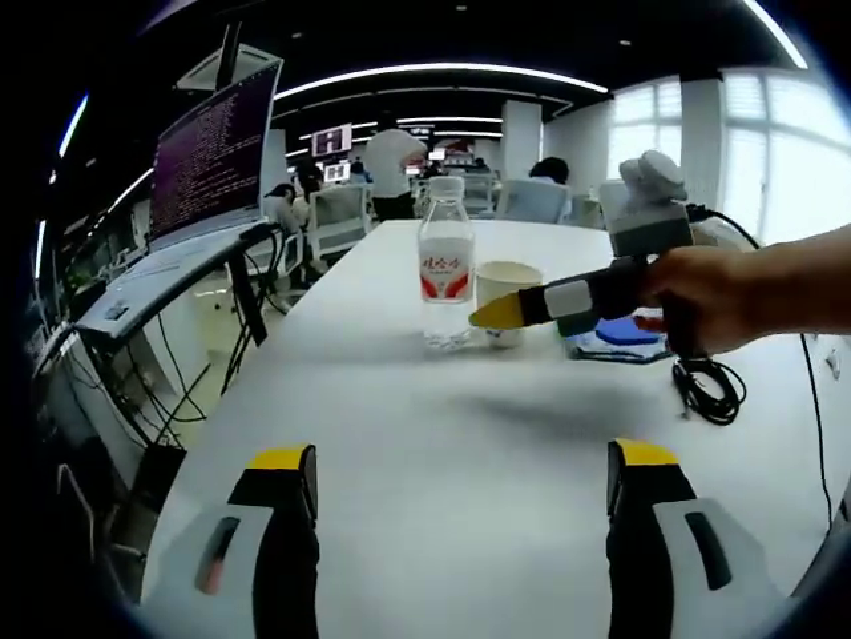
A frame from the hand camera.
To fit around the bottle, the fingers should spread 49 mm.
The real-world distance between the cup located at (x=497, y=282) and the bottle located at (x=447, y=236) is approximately 66 mm.
